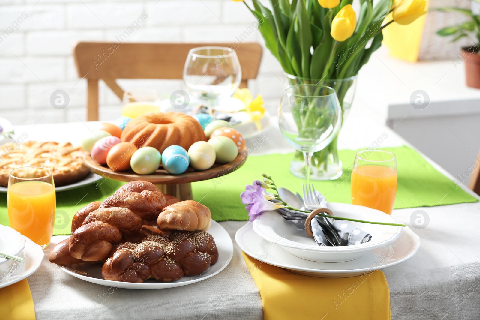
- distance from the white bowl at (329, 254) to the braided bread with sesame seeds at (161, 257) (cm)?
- Approximately 24.8 cm
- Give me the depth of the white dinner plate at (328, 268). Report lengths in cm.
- Approximately 105.5 cm
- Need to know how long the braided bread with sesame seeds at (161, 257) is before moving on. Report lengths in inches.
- Approximately 6.6 in
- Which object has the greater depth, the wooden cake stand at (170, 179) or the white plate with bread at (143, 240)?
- The wooden cake stand
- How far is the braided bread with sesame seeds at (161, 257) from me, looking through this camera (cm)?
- Approximately 102.6 cm
